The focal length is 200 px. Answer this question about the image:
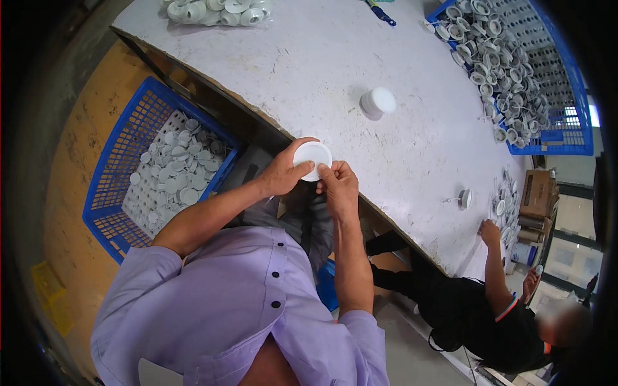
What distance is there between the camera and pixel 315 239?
20.87 inches

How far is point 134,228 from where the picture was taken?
2.880 ft

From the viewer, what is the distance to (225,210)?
31.5 cm

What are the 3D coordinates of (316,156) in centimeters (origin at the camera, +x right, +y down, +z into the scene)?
(1.4, -8.1, 34.6)

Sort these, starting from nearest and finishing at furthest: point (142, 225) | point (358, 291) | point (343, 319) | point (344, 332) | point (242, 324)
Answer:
point (242, 324) → point (344, 332) → point (343, 319) → point (358, 291) → point (142, 225)

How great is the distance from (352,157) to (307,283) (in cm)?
27.3

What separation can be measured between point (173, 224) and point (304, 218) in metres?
0.353

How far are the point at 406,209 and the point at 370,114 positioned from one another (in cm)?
25.2

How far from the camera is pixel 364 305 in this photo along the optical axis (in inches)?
14.11

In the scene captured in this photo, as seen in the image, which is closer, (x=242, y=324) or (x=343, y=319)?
(x=242, y=324)

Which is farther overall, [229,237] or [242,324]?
[229,237]

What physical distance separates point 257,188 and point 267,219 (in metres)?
0.171

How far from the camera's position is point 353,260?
364 mm

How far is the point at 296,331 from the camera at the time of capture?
0.636 feet

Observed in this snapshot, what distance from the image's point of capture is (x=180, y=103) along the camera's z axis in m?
0.865

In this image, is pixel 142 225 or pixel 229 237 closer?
pixel 229 237

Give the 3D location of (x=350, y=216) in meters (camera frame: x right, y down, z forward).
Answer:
(0.075, 0.026, 0.347)

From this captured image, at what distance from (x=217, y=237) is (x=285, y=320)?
0.234m

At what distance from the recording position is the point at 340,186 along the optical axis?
34.1cm

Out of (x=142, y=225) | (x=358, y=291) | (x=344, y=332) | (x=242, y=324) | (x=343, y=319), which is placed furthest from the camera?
(x=142, y=225)

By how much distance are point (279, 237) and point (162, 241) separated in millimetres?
230

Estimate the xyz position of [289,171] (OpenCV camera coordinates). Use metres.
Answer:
(-0.032, -0.049, 0.325)

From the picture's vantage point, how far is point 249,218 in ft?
1.516
